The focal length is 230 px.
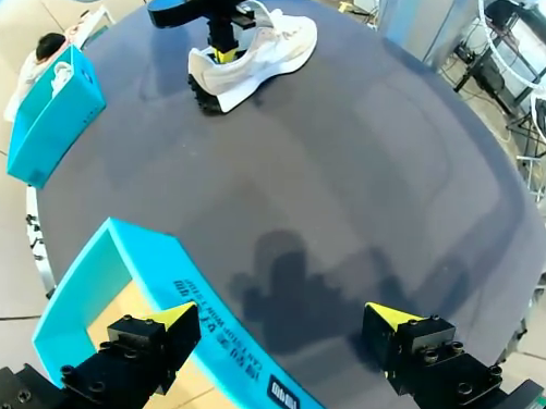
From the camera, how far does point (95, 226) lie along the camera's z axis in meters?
0.34

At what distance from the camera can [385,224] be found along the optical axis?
0.990 feet

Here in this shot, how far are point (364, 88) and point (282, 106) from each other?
161mm

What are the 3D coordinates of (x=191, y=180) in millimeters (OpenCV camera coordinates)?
(-127, -39, 342)

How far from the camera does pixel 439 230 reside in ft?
0.96

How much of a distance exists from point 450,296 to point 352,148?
0.946ft

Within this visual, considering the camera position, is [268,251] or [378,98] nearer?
[268,251]

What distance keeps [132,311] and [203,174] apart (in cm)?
25.1

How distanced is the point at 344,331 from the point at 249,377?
5.97 inches

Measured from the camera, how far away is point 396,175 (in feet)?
1.05

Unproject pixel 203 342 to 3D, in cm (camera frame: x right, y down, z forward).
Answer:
(-6.5, 12.3, 17.4)

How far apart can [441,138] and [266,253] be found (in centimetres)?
37.6

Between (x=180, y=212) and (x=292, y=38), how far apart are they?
0.36 meters

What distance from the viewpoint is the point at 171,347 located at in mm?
68

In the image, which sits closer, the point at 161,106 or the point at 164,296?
the point at 164,296

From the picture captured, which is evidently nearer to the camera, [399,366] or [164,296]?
[399,366]

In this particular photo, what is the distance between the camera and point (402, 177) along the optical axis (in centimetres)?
31.9

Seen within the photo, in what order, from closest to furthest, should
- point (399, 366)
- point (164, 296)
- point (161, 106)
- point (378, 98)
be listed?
point (399, 366), point (164, 296), point (378, 98), point (161, 106)

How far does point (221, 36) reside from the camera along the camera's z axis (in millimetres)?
244

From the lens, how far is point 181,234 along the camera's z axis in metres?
0.32

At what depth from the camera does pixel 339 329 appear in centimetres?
26.9

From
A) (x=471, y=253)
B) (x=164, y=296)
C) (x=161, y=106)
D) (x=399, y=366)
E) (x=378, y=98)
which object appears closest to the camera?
(x=399, y=366)

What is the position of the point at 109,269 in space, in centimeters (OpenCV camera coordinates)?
(-21.0, 7.8, 23.1)
